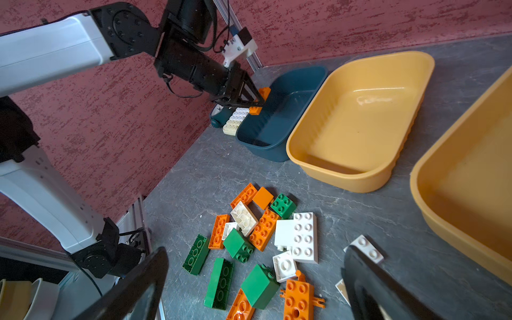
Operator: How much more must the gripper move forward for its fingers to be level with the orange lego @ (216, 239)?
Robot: 7.7 in
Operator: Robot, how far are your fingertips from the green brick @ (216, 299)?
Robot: 9.9 in
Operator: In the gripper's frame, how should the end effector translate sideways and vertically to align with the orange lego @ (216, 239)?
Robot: 3.1 in left and 8.6 in down
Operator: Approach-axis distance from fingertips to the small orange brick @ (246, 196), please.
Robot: 9.9 in
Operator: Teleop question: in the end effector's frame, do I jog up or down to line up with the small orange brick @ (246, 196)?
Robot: down
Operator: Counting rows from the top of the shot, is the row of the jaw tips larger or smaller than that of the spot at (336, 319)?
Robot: smaller
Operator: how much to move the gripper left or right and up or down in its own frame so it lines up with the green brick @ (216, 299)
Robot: 2.3 in left and 8.8 in down
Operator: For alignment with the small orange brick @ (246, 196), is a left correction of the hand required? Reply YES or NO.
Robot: YES
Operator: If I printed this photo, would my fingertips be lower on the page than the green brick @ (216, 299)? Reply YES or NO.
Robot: NO
